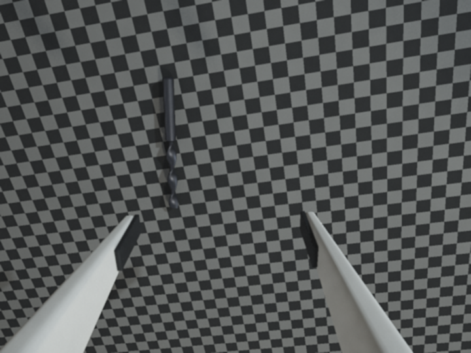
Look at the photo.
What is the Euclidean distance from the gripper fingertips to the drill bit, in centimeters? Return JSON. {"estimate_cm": 8.0}
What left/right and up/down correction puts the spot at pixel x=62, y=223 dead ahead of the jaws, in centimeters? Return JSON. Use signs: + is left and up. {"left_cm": 11.9, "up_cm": -4.5}
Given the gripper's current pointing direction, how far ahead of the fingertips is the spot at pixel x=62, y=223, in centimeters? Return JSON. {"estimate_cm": 8.3}
